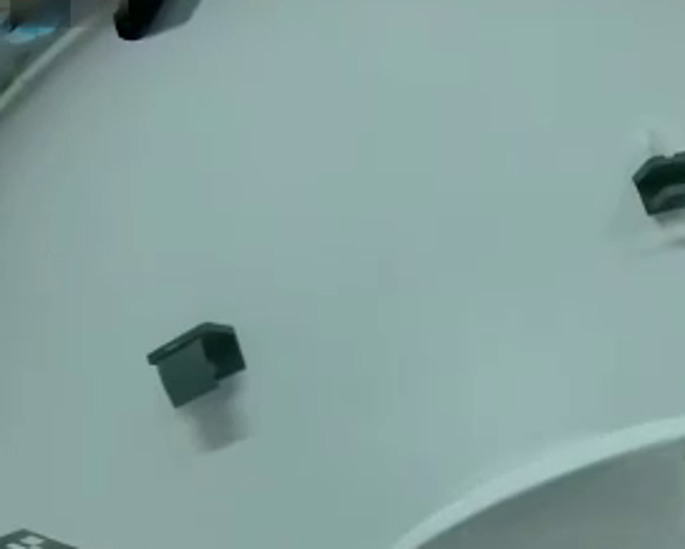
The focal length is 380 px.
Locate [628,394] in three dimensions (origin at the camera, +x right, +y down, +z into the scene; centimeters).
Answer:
(57.6, 21.1, 60.5)

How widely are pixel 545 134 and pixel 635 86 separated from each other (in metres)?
0.297

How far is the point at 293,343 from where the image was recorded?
2.811 ft

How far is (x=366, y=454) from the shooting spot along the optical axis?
0.744 m

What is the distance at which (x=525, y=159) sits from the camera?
0.810m

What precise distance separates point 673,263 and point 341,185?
0.757 metres

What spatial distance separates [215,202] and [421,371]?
0.653 m

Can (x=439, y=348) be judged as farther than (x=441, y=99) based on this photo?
No

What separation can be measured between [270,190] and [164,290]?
354 millimetres

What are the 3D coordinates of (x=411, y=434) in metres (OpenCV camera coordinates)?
(0.130, 0.320, 0.725)

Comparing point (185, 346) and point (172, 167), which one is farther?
point (172, 167)

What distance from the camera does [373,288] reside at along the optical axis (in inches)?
32.69

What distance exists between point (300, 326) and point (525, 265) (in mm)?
493

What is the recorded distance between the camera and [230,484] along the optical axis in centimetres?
83.0

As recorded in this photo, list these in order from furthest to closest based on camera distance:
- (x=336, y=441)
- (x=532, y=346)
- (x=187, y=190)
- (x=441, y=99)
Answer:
(x=187, y=190) > (x=441, y=99) > (x=336, y=441) > (x=532, y=346)

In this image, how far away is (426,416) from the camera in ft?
2.378

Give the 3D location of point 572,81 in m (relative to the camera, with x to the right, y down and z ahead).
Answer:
(0.500, -0.507, 0.835)

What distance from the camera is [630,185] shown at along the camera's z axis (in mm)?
726

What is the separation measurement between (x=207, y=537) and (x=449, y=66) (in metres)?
1.278

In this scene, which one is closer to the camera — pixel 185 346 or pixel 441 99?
pixel 185 346

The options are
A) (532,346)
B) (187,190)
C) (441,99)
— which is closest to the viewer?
(532,346)

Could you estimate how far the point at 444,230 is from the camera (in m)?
0.817

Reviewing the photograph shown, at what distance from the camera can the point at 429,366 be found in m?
0.751
